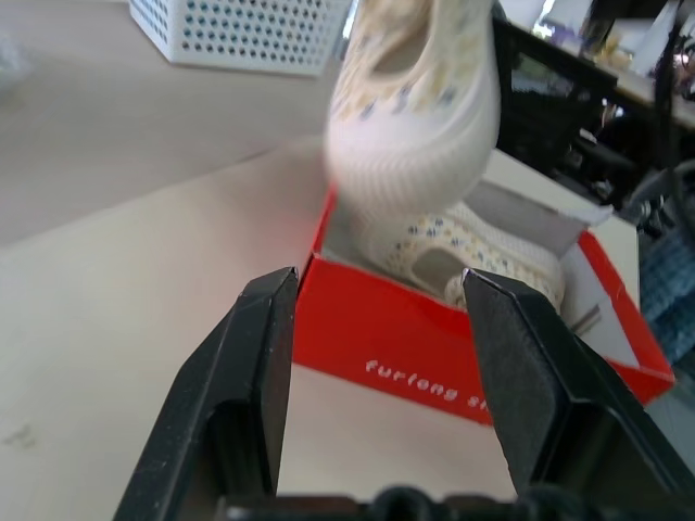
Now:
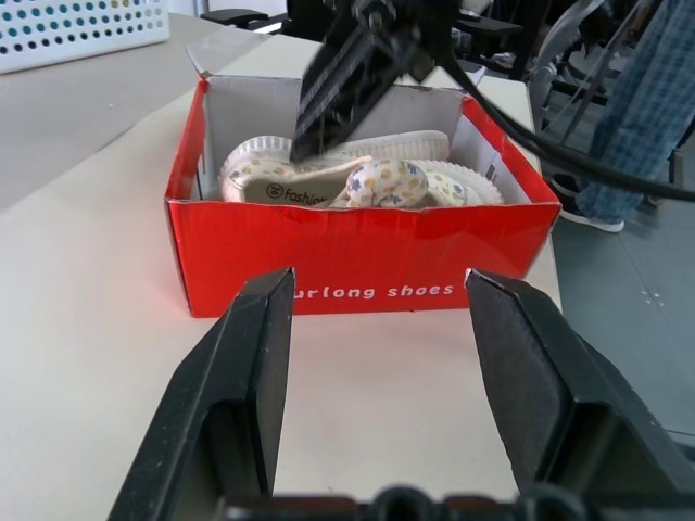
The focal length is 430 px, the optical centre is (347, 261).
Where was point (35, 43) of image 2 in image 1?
[212, 48]
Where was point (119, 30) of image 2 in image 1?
[283, 57]
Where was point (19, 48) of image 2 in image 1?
[198, 47]
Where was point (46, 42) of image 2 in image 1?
[221, 49]
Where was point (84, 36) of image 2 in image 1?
[252, 53]
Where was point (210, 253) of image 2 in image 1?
[330, 308]
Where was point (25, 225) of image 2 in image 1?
[159, 207]
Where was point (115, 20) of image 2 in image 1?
[283, 48]
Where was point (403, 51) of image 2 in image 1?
moved
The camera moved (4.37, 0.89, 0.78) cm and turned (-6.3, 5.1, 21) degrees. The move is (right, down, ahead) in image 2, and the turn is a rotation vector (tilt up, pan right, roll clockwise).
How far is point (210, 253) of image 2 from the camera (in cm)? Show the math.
Match in image 1: (330, 308)
Lens distortion: small
Corrected for the turn = (330, 308) rotated by (6.3, -5.1, -21) degrees = (302, 272)
Disparity in x = 302 − 210 = 92 px
Pixels from centre = 302 − 347 = -45 px
Depth = (focal length × move right − pixels from centre × move ahead) / disparity = (430 × 4.37 − (-45) × 0.78) / 92 = (1879.1 − (-35.1)) / 92 = 1914.2 / 92 = 20.8 cm
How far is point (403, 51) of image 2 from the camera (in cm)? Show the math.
Match in image 1: it moved, so can't triangulate
Depth ≈ 17.0 cm
